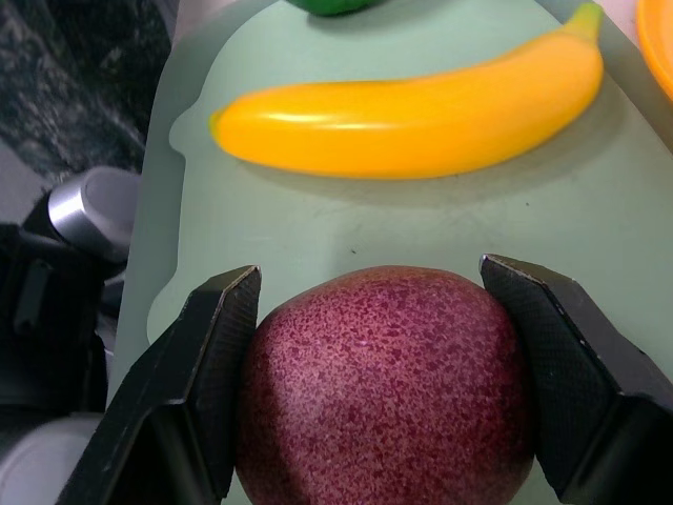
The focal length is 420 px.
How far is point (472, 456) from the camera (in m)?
0.063
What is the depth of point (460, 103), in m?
0.126
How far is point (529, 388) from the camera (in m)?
0.071
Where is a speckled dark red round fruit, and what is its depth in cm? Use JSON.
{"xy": [384, 384], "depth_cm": 6.5}
